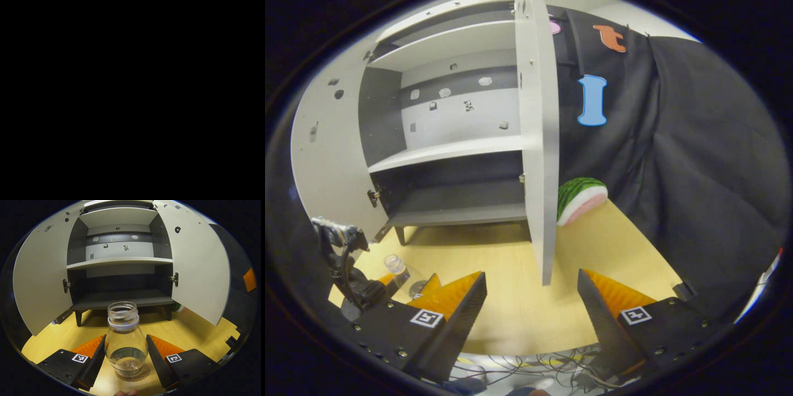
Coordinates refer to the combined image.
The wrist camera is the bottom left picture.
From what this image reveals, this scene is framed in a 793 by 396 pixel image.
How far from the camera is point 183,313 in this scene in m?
0.469

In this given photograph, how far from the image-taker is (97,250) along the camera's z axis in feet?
1.647

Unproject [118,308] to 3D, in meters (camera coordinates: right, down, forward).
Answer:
(-0.015, 0.015, 0.105)

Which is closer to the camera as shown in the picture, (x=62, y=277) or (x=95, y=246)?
(x=62, y=277)

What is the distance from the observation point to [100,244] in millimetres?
486

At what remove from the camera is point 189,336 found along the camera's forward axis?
273mm

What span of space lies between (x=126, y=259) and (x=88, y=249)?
418mm

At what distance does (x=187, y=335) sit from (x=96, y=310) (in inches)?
21.29

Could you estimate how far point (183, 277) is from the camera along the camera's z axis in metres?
0.278

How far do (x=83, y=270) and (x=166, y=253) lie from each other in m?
0.491

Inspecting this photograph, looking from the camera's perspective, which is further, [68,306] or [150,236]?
[150,236]

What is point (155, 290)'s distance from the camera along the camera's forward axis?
0.515 metres

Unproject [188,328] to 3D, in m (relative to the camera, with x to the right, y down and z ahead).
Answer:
(0.285, 0.163, 0.330)

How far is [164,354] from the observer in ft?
0.251

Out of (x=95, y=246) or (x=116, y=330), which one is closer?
(x=116, y=330)

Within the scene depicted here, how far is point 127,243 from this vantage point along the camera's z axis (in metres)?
0.509

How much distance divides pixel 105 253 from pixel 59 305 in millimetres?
484

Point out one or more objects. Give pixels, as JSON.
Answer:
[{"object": "clear plastic bottle", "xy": [125, 347]}, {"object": "round coaster", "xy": [139, 377]}]
